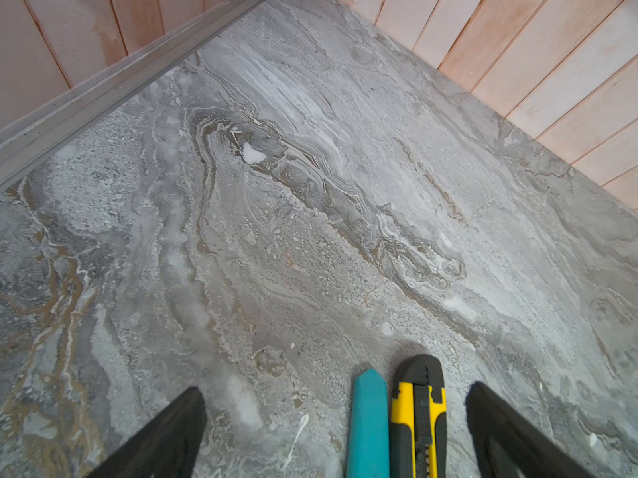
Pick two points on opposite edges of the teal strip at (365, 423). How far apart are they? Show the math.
Actual span ≈ 2.6 cm
Edges: (350, 423), (388, 423)
Span in pixels = 388 − 350 = 38 px
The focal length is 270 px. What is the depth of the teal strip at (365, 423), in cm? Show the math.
Depth = focal length × actual span / span in pixels = 270 × 2.6 / 38 = 18.5 cm
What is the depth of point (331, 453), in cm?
17.3
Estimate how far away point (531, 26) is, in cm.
36.4
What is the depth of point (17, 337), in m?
0.145
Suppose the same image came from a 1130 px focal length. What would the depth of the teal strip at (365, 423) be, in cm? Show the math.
Depth = focal length × actual span / span in pixels = 1130 × 2.6 / 38 = 77.3 cm
